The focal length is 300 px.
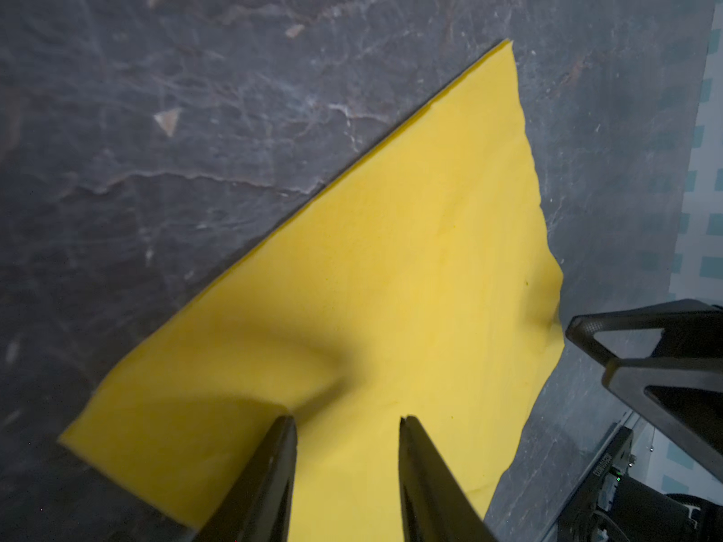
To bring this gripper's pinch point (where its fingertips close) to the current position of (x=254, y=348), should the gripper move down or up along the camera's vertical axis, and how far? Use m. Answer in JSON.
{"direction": "up", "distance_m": 0.028}

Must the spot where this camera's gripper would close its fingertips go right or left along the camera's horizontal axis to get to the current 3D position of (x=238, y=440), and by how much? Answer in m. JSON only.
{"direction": "left", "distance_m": 0.029}

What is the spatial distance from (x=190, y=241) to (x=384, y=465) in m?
0.111

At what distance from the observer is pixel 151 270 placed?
68mm

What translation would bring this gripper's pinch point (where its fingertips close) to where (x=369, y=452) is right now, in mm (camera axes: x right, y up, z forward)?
(10, -18, 25)

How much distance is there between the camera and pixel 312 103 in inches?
3.42

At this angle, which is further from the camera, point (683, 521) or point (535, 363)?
point (683, 521)

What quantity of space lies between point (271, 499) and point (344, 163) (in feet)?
0.292

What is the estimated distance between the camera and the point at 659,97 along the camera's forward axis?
1.030ft

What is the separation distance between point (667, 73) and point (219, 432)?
481 millimetres

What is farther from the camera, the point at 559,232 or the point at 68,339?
the point at 559,232

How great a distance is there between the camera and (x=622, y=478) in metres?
0.349

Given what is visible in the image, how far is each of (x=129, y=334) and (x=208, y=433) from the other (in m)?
0.033

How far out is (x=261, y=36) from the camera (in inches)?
2.97

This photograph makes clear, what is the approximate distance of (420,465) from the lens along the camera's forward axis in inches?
2.98

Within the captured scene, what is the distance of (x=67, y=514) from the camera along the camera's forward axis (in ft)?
0.213

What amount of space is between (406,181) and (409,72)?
1.41 inches

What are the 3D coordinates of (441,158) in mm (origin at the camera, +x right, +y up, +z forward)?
(31, 42, 121)

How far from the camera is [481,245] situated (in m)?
0.145

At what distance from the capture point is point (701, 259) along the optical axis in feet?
1.620

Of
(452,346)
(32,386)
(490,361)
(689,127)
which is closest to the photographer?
(32,386)

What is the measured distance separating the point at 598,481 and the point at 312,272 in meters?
0.399

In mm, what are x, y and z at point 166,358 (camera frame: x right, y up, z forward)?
(-48, -20, 72)

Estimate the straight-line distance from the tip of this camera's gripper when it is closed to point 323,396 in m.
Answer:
0.013

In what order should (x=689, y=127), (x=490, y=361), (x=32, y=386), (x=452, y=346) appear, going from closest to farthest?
(x=32, y=386) < (x=452, y=346) < (x=490, y=361) < (x=689, y=127)

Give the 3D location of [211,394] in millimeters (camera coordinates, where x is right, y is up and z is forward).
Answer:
(-40, -31, 79)
